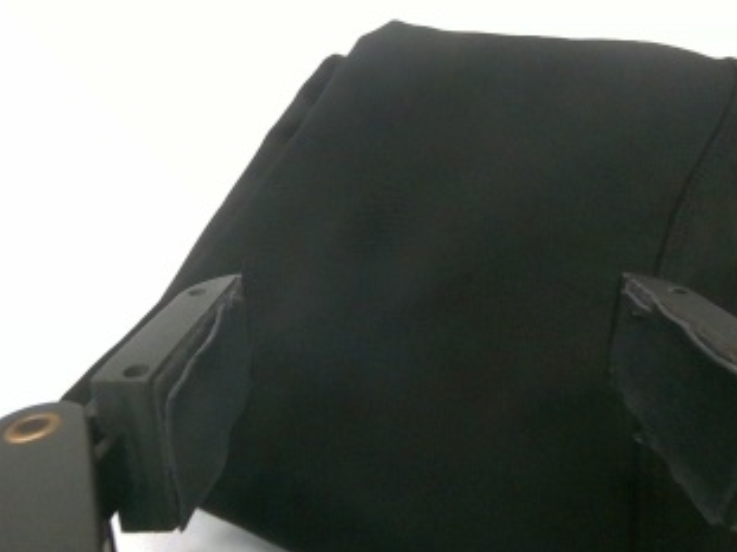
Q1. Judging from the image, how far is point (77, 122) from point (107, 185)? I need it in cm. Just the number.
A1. 2.8

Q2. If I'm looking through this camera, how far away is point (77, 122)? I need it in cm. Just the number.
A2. 16.1

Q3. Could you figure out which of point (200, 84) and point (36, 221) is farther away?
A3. point (200, 84)

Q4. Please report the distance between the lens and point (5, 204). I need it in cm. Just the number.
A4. 14.6

